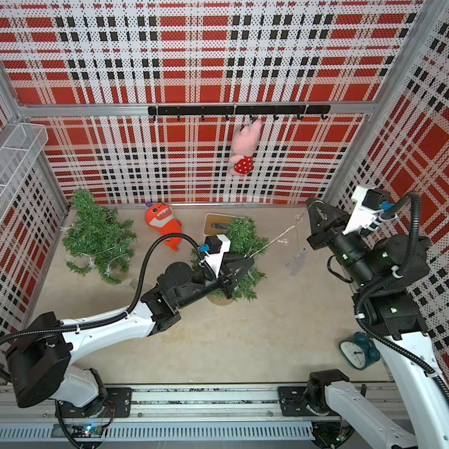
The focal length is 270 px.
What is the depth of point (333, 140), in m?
1.032
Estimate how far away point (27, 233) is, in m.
0.997
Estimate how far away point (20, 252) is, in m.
0.954
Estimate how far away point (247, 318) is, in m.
0.907
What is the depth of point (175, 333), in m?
0.874
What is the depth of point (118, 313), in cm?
52.6
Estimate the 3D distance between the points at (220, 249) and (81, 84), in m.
0.709
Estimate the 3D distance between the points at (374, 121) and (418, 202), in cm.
74.8
